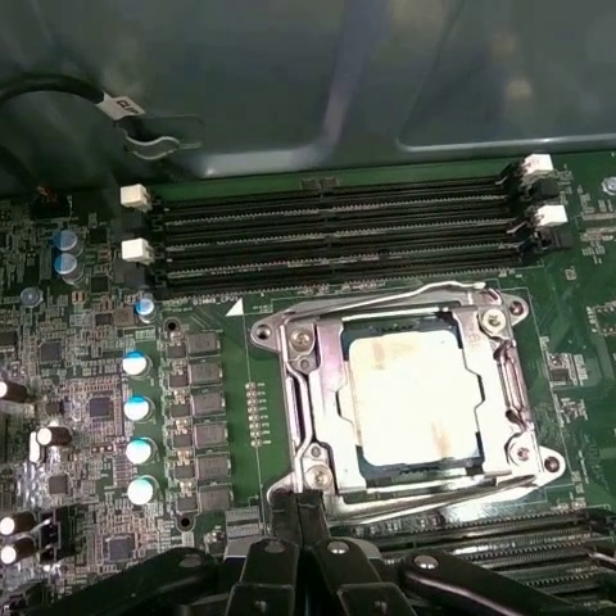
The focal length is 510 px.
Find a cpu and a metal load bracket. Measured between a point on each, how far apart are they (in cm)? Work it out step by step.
Cpu: pixel (411, 392), depth ~ 17.3 cm
Metal load bracket: pixel (299, 386), depth ~ 17.6 cm
Difference in the image plane ~ 3.8 cm
Depth difference = 17.6 - 17.3 = 0.3 cm
Straight-line distance = sqrt(difference in the image plane**2 + depth difference**2) = sqrt(3.8**2 + 0.3**2) = 3.8 cm
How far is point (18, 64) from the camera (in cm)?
13.6
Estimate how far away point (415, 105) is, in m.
0.172
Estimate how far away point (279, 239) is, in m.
0.192
